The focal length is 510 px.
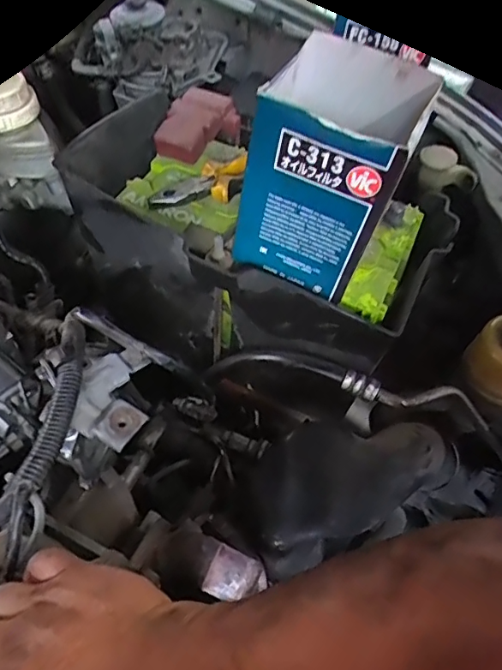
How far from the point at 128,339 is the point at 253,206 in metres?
0.145

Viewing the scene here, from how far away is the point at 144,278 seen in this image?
0.532 meters

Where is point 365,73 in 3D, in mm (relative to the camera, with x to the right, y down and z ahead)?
(93, -212, 411)

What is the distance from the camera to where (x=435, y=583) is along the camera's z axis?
0.777ft

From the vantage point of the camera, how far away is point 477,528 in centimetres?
25.4

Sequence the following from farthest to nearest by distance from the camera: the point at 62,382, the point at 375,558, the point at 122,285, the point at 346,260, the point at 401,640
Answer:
1. the point at 122,285
2. the point at 346,260
3. the point at 62,382
4. the point at 375,558
5. the point at 401,640

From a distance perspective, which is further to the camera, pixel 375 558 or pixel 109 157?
pixel 109 157

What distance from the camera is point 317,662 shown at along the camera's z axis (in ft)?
0.741

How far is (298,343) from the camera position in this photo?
495 millimetres

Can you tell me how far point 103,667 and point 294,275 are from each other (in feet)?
1.019

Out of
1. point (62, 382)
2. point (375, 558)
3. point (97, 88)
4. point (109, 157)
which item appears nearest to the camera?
point (375, 558)

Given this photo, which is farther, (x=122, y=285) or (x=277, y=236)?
(x=122, y=285)

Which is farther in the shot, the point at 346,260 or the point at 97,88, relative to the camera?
the point at 97,88

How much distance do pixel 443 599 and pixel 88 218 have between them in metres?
0.422

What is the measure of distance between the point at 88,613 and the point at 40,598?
31 millimetres

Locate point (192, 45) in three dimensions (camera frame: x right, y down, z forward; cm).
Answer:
(-6.8, -33.7, 59.2)

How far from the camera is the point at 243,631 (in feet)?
0.771

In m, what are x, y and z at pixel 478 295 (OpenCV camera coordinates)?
(0.298, -0.052, 0.665)

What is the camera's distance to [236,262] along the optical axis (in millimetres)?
458

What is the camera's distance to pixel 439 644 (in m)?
0.221

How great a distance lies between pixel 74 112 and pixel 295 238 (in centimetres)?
44.4

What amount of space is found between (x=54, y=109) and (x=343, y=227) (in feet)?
1.631

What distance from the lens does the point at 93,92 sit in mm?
664
